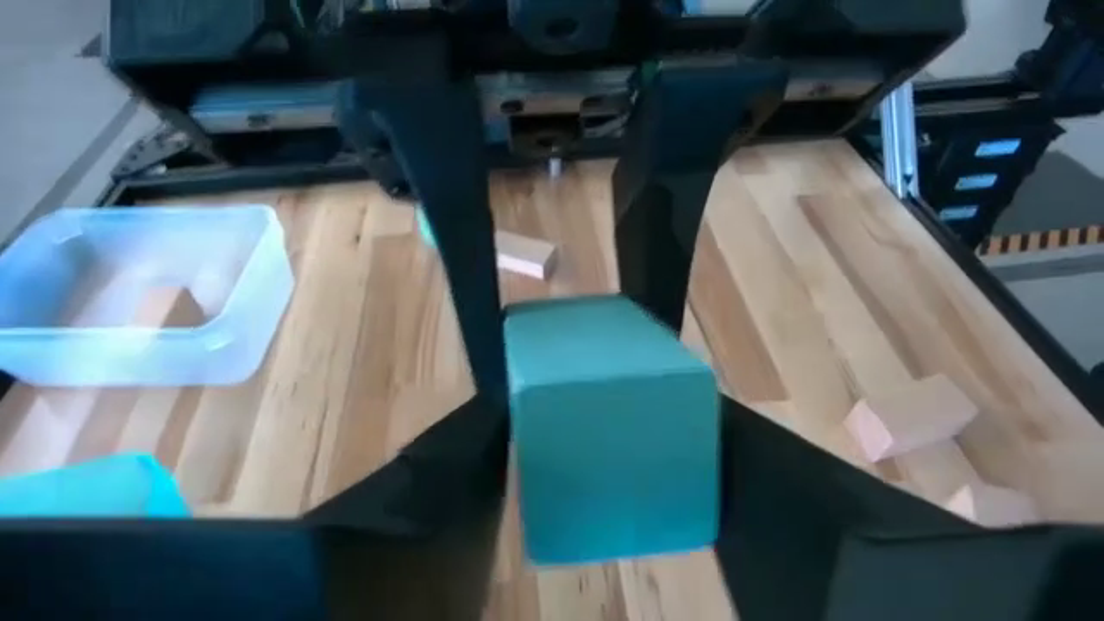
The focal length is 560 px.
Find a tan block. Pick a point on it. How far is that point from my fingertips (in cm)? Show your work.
Where the fingertips would meet: at (608, 413), depth ≈ 11.0 cm
Tan block: at (915, 416), depth ≈ 33.3 cm
Ahead = object depth − fingertip depth = 33.3 − 11.0 = 22.3 cm
Right of the fingertips ≈ 20.6 cm
Down from the fingertips ≈ 4.2 cm
Straight-line distance = √(ahead² + right² + down²) = √(22.3² + 20.6² + 4.2²) = 30.6 cm
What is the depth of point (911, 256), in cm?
45.8
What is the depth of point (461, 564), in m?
0.068
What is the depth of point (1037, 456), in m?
0.334
